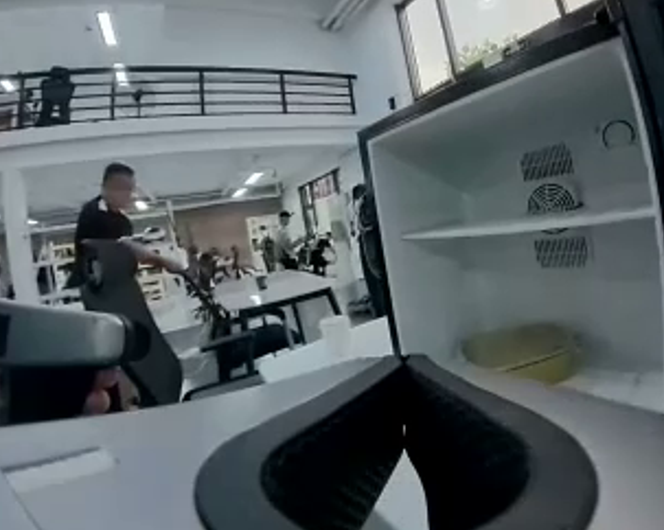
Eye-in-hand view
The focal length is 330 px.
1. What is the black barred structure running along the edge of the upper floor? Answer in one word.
Railing
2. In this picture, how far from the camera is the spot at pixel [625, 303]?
36.8 centimetres
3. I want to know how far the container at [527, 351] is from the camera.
42.5 centimetres
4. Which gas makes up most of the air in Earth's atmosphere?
Nitrogen
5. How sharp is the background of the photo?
Slightly blurry and grainy
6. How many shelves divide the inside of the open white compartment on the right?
There is one shelf.
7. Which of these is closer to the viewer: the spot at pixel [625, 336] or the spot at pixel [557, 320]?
the spot at pixel [625, 336]
